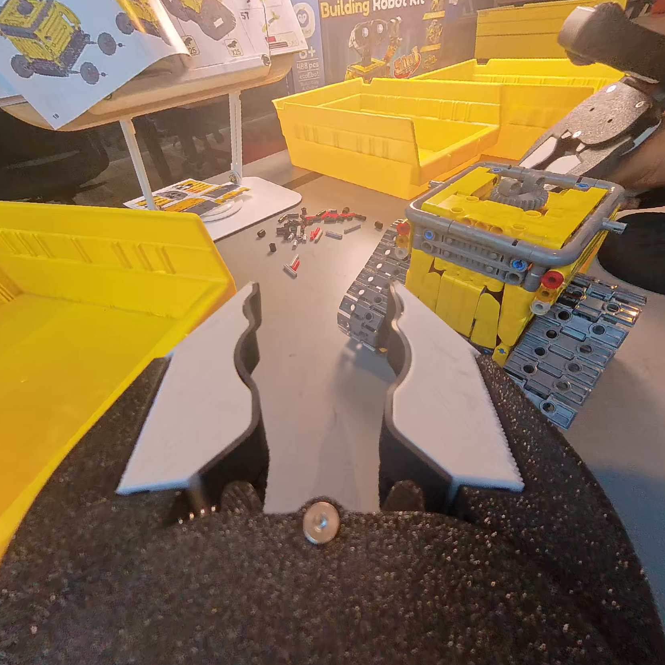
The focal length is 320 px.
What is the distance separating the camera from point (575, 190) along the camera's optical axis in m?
0.175

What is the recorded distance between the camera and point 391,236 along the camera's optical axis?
0.787 ft

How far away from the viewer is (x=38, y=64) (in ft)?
0.812

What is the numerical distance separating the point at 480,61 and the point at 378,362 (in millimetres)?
1069

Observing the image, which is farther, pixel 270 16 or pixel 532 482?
pixel 270 16

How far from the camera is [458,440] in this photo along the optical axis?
0.071 meters

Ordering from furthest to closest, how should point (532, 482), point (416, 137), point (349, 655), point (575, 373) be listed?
1. point (416, 137)
2. point (575, 373)
3. point (532, 482)
4. point (349, 655)

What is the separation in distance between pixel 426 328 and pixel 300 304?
214 millimetres

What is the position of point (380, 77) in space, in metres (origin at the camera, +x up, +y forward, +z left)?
(0.506, 0.614, -0.094)

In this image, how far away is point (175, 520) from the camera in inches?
2.27

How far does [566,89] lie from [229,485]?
58.1cm

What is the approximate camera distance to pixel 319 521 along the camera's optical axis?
0.181ft

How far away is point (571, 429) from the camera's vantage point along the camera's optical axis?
203 mm

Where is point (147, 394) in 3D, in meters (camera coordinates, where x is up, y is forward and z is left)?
(-0.015, 0.080, 0.046)

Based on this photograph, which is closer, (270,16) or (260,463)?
(260,463)

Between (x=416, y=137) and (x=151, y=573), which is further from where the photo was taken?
(x=416, y=137)

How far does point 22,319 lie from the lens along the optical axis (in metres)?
0.319

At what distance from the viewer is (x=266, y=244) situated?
15.47 inches

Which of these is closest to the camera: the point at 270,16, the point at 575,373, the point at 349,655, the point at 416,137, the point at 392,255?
the point at 349,655

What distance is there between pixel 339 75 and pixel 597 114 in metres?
0.477

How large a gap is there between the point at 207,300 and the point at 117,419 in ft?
0.577

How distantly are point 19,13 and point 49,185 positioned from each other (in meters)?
1.854

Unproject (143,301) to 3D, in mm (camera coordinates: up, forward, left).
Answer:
(31, 303, 179)
